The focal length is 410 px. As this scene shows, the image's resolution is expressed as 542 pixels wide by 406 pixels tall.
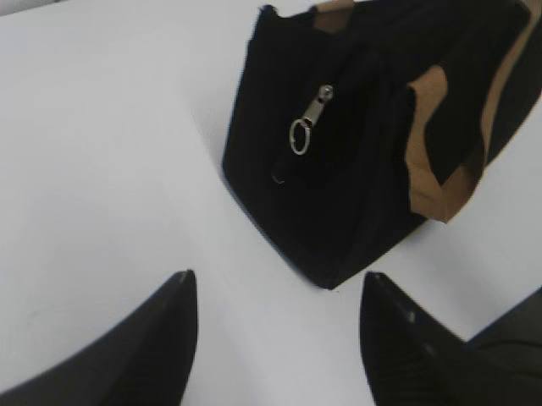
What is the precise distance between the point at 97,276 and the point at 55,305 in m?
0.037

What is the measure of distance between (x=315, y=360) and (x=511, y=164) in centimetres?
27.1

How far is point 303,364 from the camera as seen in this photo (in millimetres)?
316

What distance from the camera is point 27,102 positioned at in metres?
0.437

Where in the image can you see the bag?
[356,169]

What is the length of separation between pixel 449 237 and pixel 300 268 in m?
0.136

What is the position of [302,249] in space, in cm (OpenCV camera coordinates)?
(2.4, 4.8, 33.8)

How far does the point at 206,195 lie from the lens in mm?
386

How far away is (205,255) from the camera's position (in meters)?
0.356

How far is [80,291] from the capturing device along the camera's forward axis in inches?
13.29

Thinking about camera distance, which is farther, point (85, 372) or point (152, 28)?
point (152, 28)

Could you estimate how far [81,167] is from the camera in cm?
39.8

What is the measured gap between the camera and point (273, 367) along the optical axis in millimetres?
314

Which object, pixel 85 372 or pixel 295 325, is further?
pixel 295 325

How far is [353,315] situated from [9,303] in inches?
10.73

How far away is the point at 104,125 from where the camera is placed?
42.5 cm

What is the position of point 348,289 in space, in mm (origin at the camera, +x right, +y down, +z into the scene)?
(62, 81, 344)

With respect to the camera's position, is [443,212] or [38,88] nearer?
[443,212]
